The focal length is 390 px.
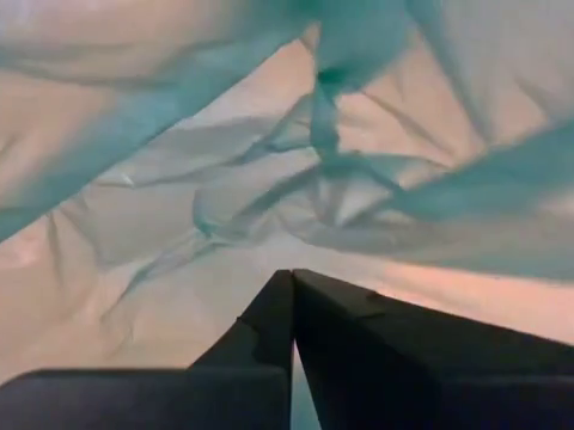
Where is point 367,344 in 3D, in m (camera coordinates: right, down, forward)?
(0.013, 0.021, 0.065)

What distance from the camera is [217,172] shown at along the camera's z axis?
0.733 ft

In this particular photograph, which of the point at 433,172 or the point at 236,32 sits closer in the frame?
the point at 236,32

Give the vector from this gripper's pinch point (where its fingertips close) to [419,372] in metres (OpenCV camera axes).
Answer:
(0.016, 0.001, -0.059)

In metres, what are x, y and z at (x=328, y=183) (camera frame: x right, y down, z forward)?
(0.025, -0.019, 0.243)

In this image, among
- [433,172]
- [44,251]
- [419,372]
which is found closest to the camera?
[419,372]

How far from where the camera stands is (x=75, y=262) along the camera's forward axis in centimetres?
22.1

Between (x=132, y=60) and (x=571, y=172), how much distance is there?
285mm

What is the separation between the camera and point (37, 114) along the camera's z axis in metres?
0.200

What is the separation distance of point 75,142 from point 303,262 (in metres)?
0.152

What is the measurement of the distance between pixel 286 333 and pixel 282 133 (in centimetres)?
16.7

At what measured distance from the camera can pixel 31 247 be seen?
21.2 centimetres

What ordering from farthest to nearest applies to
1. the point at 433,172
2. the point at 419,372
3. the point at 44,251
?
1. the point at 433,172
2. the point at 44,251
3. the point at 419,372

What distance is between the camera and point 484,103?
0.254m

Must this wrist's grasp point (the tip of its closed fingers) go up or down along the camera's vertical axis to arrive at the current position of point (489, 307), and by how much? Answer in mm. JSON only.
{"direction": "down", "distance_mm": 45}

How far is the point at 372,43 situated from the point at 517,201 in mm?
143

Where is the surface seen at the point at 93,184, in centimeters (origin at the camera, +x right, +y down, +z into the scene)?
(-11.1, -1.7, 21.3)

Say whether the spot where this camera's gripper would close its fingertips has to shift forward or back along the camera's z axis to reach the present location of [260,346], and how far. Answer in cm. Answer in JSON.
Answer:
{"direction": "back", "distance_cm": 4.5}

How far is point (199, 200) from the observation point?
0.226m

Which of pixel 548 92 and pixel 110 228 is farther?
pixel 548 92

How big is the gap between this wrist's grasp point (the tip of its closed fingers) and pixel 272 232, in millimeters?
135

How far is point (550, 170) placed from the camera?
0.269m

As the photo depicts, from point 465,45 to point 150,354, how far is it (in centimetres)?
26.7

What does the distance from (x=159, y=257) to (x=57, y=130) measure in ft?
0.301

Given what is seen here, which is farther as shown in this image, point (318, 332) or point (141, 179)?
point (141, 179)

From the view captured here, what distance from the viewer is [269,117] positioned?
219mm

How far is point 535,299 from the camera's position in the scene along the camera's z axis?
0.287 m
